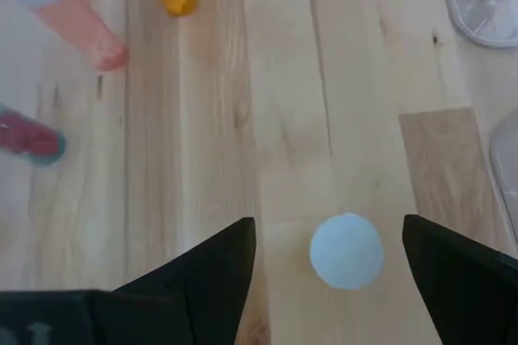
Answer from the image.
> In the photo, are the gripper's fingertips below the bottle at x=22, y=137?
Yes.
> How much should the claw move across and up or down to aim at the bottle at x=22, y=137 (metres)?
That's 0.152m to the left and 0.020m up.
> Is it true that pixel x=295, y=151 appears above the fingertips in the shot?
Yes.
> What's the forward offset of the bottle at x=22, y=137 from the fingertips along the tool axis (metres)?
Something like 0.058m.
